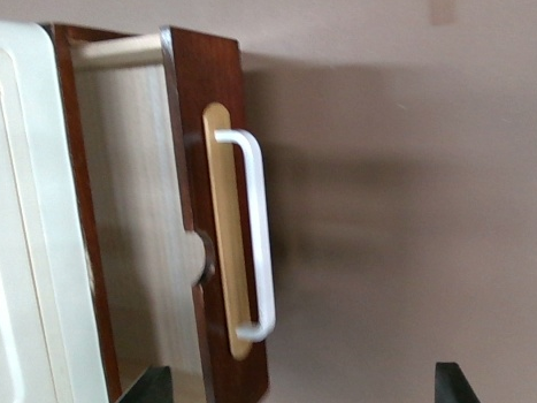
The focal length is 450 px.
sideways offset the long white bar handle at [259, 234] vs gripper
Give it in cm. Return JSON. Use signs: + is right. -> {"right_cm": -4.4}
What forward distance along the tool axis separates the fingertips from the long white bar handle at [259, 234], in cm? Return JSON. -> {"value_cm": 18.6}
